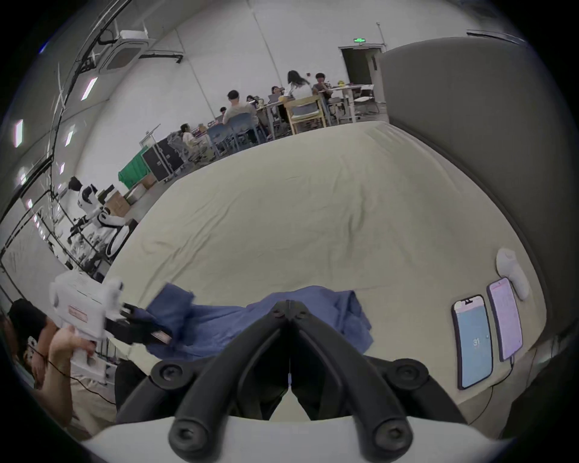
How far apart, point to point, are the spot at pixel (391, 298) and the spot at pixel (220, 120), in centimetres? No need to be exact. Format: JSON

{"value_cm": 499}

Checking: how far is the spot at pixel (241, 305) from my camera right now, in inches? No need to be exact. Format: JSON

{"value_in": 13}

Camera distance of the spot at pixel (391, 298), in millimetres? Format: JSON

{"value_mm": 249}

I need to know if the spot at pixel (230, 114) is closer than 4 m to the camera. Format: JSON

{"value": true}

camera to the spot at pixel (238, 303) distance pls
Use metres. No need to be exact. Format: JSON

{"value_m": 0.34}

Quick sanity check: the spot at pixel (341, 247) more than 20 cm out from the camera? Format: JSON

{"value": true}

